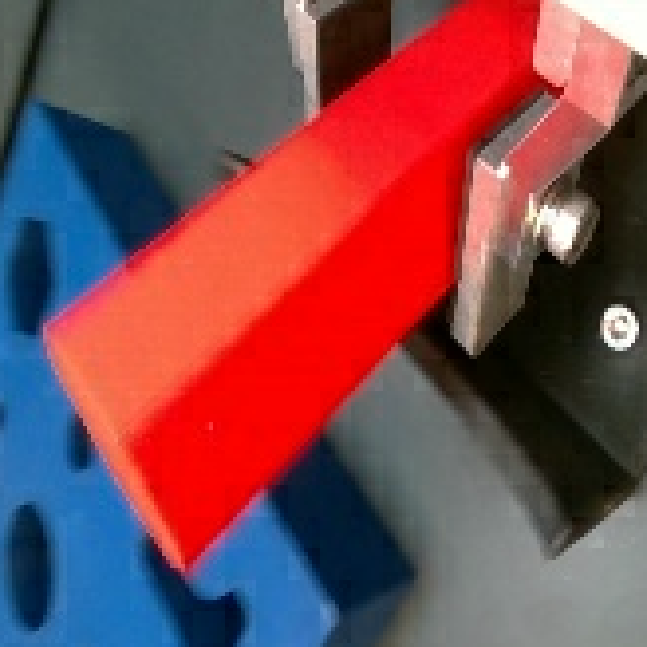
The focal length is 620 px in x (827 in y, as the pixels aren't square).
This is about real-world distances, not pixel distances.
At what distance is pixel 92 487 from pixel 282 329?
0.176 meters

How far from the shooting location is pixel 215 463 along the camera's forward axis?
0.106 metres

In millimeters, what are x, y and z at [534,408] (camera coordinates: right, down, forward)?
(57, 17, 163)

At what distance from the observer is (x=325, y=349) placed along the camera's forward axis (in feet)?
0.382

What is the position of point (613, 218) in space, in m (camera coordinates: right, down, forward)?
(0.085, -0.023, 0.175)

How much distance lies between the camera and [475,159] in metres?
0.120

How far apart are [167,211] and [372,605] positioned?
17.2 cm

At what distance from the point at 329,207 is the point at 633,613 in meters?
0.134

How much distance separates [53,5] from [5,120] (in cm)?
6.0

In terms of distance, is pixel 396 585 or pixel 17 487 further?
pixel 17 487

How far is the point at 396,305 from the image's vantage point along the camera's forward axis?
0.127m

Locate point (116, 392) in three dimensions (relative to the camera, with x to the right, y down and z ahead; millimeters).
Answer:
(-32, 8, 97)

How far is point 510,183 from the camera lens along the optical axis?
4.50 inches

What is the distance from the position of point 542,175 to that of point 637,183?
7.5cm

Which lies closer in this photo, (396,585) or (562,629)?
(562,629)

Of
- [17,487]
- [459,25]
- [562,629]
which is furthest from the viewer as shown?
[17,487]

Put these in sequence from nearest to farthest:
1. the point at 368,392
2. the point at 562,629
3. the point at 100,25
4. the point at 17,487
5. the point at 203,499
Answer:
the point at 203,499
the point at 562,629
the point at 368,392
the point at 17,487
the point at 100,25

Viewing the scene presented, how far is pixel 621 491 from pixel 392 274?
0.081 metres

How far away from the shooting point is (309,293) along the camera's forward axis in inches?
4.29

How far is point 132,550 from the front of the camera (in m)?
0.236

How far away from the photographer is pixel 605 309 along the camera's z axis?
175 millimetres

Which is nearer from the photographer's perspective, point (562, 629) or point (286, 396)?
point (286, 396)

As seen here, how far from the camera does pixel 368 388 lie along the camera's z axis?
234 millimetres
